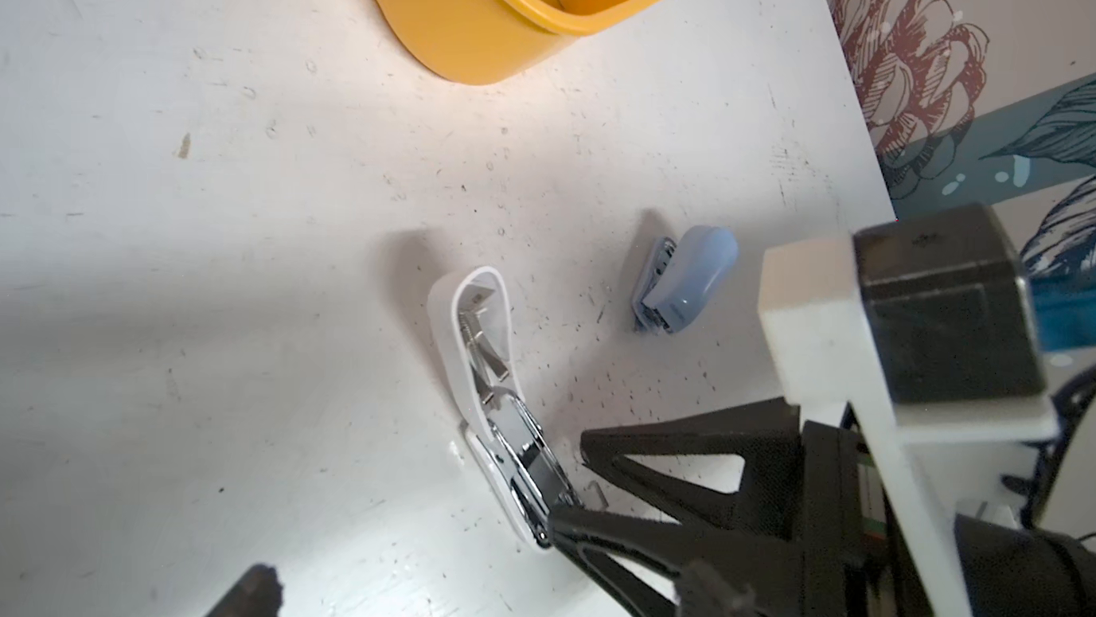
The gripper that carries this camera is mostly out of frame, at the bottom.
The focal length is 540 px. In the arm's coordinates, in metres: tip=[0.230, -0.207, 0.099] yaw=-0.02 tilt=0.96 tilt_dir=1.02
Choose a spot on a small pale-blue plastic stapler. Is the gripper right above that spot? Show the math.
Small pale-blue plastic stapler: at (682, 279)
Where the gripper would land: (298, 545)
Offset right in the picture: about 0.167 m
Offset up in the picture: about 0.102 m
Picture right, in the arm's axes = (cos(yaw), sin(yaw)) = (cos(-0.02), sin(-0.02)) = (1.000, -0.020)
Picture up, in the arm's axes = (-sin(yaw), cos(yaw)) = (0.020, 1.000)
Move = offset right * picture right + offset up * picture up = 0.167 * (1.000, -0.020) + 0.102 * (0.020, 1.000) = (0.169, 0.099) m
Goal = tip + move = (0.230, -0.207) + (0.169, 0.099) = (0.399, -0.108) m
Distance to move = sqrt(0.169^2 + 0.099^2) = 0.196 m
Lined up (within 0.02 m)? 0.196 >= 0.02, so no
